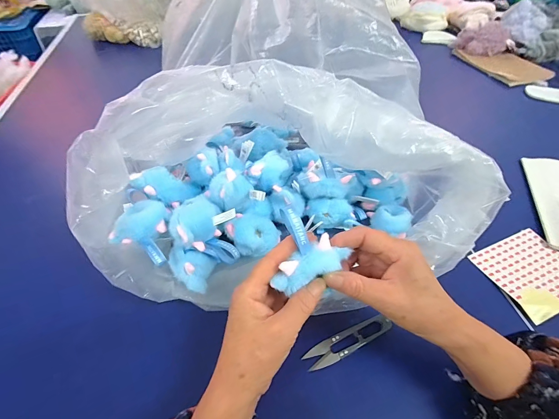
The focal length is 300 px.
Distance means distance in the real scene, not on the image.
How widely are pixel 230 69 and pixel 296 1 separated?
209 millimetres

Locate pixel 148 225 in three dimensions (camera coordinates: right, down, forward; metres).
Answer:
(-0.146, 0.017, 0.332)

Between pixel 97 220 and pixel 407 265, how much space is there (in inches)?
12.79

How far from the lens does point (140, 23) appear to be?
85.0cm

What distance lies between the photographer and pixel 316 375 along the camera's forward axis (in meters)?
0.30

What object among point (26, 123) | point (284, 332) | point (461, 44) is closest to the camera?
point (284, 332)

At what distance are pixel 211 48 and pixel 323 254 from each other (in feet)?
1.41

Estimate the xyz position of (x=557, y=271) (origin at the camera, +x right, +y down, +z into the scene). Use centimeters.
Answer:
(35.6, 7.9, 38.0)

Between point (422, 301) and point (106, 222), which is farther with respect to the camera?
point (106, 222)

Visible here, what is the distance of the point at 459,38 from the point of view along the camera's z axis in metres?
0.84

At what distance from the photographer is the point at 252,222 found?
37.0 cm

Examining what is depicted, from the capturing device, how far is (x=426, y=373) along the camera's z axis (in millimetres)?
299

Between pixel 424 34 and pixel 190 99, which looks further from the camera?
pixel 424 34

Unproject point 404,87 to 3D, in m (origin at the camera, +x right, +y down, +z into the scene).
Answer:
(0.164, -0.160, 0.388)

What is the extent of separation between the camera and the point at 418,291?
0.794 ft

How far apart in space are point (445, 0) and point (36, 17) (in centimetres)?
146.8

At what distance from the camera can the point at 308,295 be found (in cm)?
24.4

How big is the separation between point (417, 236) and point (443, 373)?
139 millimetres

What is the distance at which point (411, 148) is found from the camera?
0.32 metres

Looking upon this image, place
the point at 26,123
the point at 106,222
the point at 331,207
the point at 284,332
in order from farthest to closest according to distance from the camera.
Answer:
the point at 26,123 > the point at 331,207 > the point at 106,222 > the point at 284,332

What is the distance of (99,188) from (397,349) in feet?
1.17

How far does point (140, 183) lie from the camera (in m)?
0.35

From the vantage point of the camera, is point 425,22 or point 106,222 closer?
point 106,222
